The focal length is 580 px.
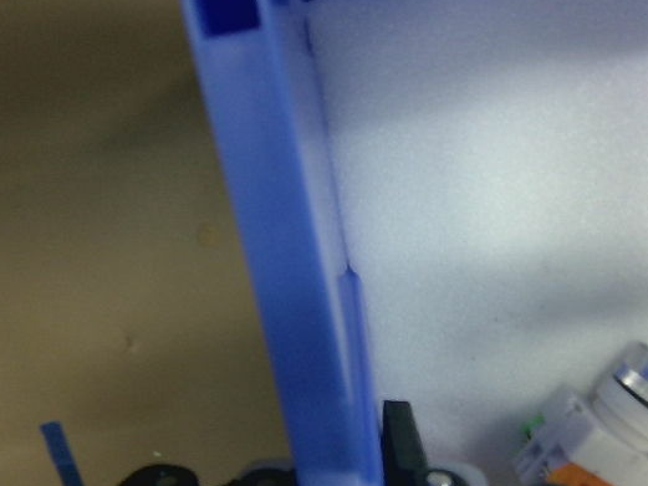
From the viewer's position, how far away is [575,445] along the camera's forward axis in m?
0.182

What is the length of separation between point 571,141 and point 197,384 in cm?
15.7

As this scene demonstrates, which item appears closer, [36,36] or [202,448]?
[36,36]

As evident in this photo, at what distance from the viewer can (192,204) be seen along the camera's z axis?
0.654 feet

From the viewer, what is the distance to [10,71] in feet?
0.616

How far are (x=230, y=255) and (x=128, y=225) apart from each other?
0.037 metres

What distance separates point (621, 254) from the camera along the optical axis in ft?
0.625

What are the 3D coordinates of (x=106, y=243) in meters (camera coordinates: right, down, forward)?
(-0.077, 0.000, 0.203)

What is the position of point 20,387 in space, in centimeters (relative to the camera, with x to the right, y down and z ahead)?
(-11.7, 5.6, 21.8)

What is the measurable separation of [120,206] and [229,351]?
0.066 meters

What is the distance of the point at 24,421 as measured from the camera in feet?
0.729

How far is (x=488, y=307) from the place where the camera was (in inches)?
7.71

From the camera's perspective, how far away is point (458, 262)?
193 millimetres

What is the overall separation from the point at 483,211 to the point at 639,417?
8.2 cm

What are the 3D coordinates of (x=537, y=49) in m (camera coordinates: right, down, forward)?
(0.064, -0.058, 0.173)

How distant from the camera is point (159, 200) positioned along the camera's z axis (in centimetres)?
19.9

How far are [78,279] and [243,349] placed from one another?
0.065 metres

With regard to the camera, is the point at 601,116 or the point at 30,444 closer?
the point at 601,116

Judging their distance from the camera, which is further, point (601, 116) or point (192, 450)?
point (192, 450)

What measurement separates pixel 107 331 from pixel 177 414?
42 mm

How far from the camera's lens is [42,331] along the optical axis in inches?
8.35
